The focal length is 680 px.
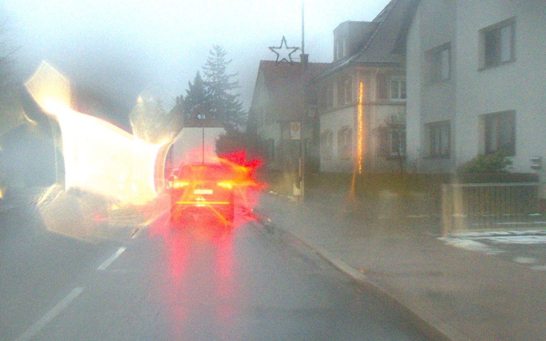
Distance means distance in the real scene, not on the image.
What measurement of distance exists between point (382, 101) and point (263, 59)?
24.9m

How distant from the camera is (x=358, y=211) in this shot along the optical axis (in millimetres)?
20553

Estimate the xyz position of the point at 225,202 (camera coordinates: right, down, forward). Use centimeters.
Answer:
(-129, 84, 1839)

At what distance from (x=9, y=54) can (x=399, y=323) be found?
36.0 m

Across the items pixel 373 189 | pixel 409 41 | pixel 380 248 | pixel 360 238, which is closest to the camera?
pixel 380 248

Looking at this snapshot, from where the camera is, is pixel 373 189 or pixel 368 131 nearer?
pixel 373 189

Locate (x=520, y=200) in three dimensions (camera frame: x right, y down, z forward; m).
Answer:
(7.06, 0.80, 19.70)

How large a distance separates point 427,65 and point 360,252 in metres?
18.0

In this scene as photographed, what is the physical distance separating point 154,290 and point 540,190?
587 inches

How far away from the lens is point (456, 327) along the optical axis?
20.3ft

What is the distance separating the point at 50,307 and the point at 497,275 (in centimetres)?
572

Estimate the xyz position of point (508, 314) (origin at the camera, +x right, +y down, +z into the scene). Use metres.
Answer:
(2.32, 1.36, 6.82)

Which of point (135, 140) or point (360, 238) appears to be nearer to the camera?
point (360, 238)

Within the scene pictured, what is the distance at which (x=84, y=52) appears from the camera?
22831 mm

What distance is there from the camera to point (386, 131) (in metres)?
36.7

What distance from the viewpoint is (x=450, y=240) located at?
1328 cm

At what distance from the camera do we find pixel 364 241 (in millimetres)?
13415

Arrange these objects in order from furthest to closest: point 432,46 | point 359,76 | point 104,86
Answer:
point 359,76 → point 432,46 → point 104,86

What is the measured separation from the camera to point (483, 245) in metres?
12.3

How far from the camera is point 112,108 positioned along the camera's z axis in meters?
23.0

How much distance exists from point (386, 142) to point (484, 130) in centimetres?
1285

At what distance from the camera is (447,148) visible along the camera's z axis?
27.1 metres

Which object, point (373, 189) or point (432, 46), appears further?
point (432, 46)
